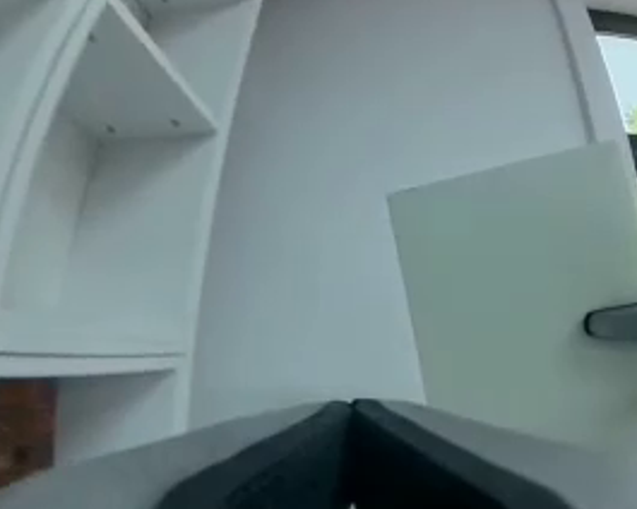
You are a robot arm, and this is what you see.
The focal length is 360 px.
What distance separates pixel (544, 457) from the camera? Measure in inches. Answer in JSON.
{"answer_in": 2.6}
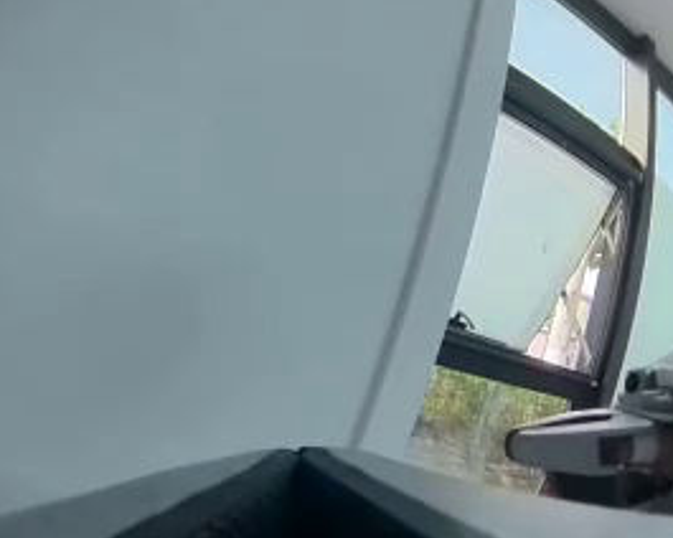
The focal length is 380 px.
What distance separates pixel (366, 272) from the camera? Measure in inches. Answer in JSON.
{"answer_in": 26.8}
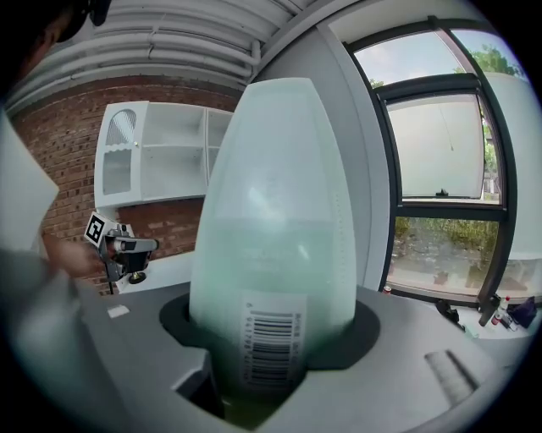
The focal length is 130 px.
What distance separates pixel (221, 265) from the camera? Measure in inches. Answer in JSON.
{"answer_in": 2.4}
